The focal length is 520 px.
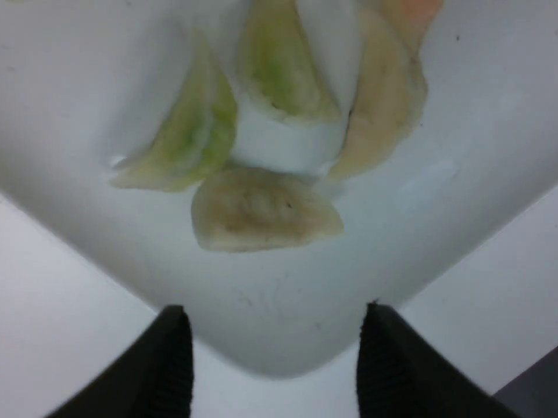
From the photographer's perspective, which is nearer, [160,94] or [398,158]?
[160,94]

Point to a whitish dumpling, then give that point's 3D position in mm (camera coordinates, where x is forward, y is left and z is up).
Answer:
(265, 212), at (185, 5, -1)

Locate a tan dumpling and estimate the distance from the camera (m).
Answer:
(387, 115), 0.182 m

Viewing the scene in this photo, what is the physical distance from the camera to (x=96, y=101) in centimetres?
16.9

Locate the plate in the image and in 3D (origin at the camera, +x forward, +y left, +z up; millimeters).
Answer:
(38, 115), at (168, 77, 30)

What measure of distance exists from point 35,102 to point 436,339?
0.645 ft

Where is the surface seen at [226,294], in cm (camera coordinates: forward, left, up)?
(21.3, 2.1, -3.5)

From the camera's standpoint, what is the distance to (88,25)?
0.520 ft

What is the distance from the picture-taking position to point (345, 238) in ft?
0.703

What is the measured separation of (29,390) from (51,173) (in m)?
0.098

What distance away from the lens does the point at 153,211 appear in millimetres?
191

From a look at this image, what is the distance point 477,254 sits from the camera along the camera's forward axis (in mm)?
234

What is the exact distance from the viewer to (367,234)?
216 mm

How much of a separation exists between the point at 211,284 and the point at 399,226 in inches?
3.17

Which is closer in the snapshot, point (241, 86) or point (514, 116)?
point (241, 86)

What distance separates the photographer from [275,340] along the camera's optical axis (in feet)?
0.747

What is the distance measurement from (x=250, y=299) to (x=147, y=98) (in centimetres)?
9.2

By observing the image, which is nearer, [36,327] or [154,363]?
[154,363]

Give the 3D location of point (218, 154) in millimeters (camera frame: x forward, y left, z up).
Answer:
(172, 20, 18)

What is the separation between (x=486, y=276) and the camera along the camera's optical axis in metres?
0.239
